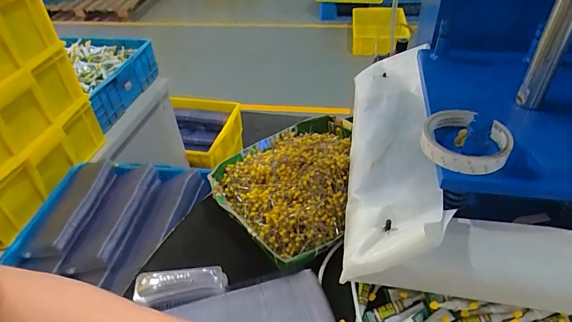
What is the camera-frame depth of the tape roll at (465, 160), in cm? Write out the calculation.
Edges: (419, 142), (514, 142)
Physical span across the view ≈ 10.0 cm
Apparent span = 514 - 419 = 95 px
Focal length ≈ 380 px
Depth = focal length · physical span / apparent span = 380 · 10.0 / 95 = 40.0 cm
